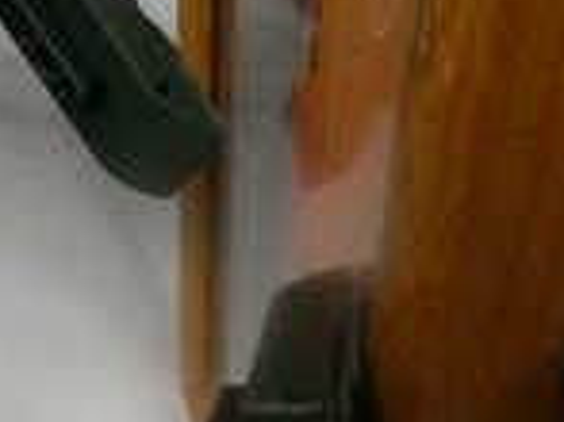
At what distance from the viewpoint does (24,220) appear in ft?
0.877

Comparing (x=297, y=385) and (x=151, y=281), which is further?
(x=151, y=281)

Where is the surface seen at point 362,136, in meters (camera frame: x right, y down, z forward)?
(0.008, -0.007, 0.085)

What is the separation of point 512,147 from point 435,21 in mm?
12

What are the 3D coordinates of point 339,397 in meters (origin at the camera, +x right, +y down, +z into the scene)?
(0.005, 0.017, 0.076)

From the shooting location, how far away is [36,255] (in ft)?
0.845

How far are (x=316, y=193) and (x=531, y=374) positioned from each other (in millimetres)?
37

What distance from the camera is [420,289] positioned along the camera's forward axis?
0.075 meters

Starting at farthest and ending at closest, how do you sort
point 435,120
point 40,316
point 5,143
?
point 5,143
point 40,316
point 435,120

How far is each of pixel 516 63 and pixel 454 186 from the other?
0.036ft

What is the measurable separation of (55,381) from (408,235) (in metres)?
0.174

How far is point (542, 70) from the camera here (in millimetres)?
66

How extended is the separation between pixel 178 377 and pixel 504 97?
17.7 cm

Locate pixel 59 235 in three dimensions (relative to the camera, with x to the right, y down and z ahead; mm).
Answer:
(-67, 8, 263)

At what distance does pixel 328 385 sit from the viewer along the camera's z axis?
0.245 ft

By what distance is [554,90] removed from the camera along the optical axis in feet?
0.220

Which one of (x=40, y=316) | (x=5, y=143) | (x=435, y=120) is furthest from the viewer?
(x=5, y=143)

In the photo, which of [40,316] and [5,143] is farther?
[5,143]

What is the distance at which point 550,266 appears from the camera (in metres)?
0.075

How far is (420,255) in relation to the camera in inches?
2.92

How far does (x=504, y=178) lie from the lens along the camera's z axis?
70 mm
